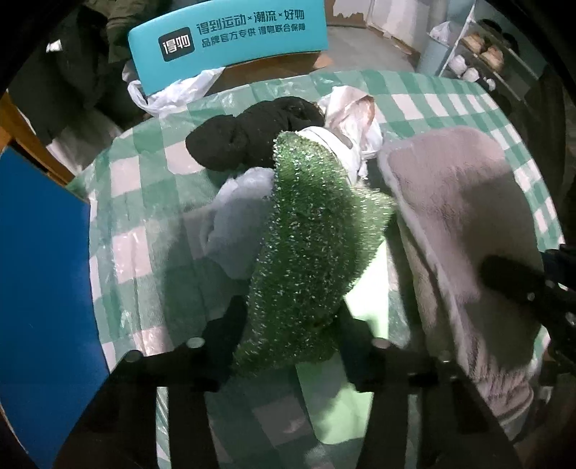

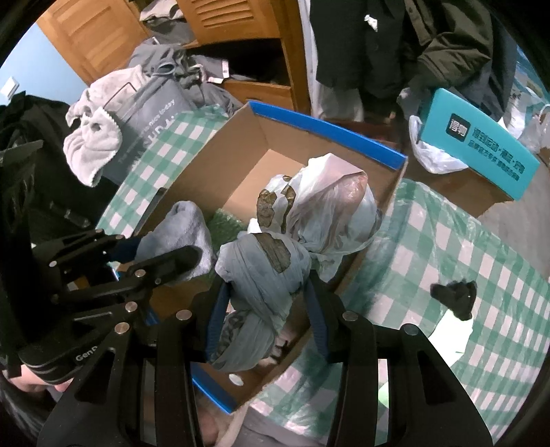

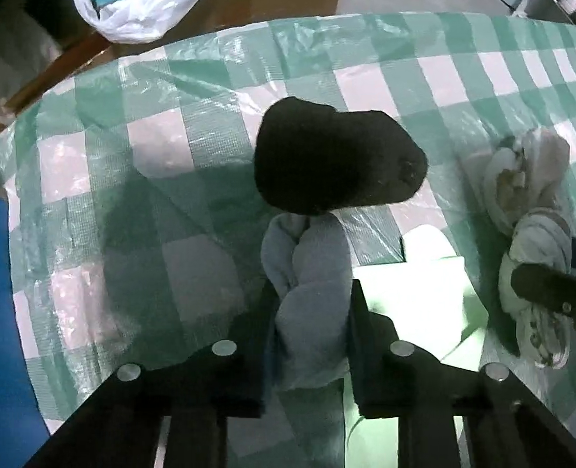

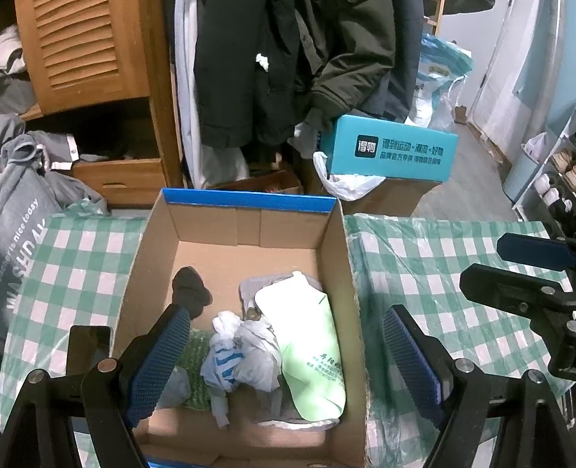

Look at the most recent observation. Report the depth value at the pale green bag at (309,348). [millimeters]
Measured from the camera, the pale green bag at (309,348) is 280 mm away.

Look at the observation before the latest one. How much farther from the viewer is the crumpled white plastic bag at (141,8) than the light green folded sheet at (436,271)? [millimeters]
The depth of the crumpled white plastic bag at (141,8) exceeds that of the light green folded sheet at (436,271) by 85 mm.

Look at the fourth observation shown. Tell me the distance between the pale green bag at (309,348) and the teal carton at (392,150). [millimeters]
Between the pale green bag at (309,348) and the teal carton at (392,150), the distance is 491 mm.

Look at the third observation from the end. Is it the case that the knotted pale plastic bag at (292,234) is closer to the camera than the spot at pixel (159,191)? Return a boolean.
true

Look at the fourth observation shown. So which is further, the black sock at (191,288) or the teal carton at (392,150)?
Between the black sock at (191,288) and the teal carton at (392,150), the object deeper in the scene is the teal carton.

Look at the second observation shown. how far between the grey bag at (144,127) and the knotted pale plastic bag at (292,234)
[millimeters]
The distance of the grey bag at (144,127) from the knotted pale plastic bag at (292,234) is about 549 mm.

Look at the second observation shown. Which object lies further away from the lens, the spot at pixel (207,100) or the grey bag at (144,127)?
Comparing the grey bag at (144,127) and the spot at pixel (207,100), the more distant object is the spot at pixel (207,100).

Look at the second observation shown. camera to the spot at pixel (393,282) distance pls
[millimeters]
The estimated depth of the spot at pixel (393,282) from the camera is 229 mm.

